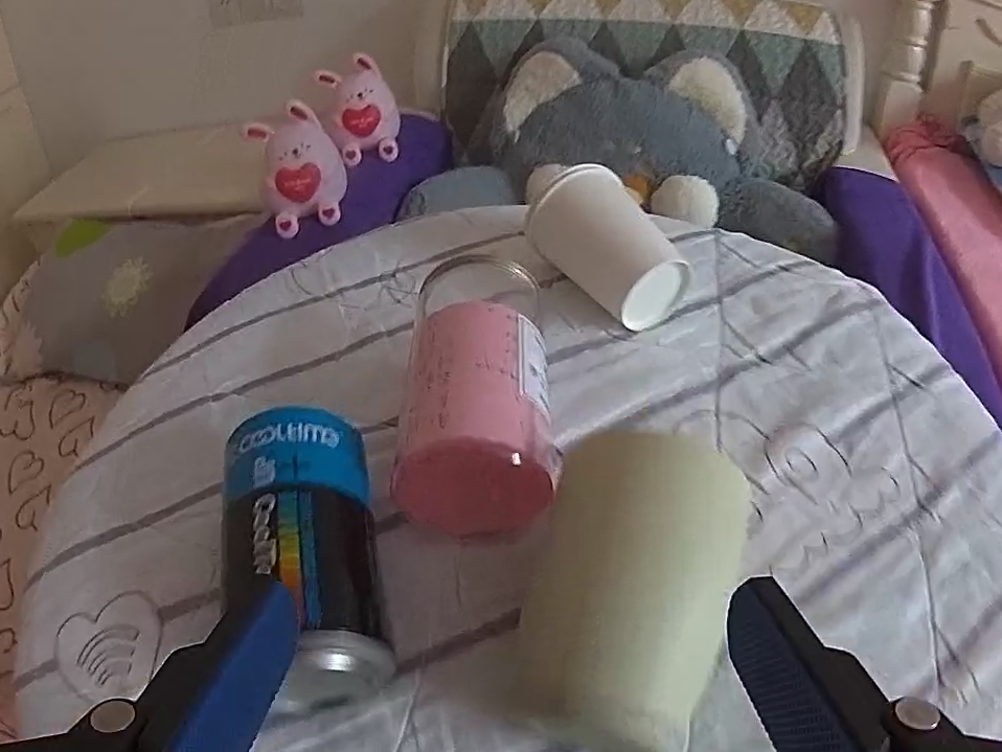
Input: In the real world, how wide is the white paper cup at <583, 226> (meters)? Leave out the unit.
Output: 0.059
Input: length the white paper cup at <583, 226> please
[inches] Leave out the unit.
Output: 4.2
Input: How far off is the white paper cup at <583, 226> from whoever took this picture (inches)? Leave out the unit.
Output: 14.5
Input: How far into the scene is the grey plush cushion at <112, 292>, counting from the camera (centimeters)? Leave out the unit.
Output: 97.1
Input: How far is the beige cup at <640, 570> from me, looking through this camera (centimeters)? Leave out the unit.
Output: 20.3
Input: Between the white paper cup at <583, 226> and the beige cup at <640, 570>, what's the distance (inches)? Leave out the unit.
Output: 9.1
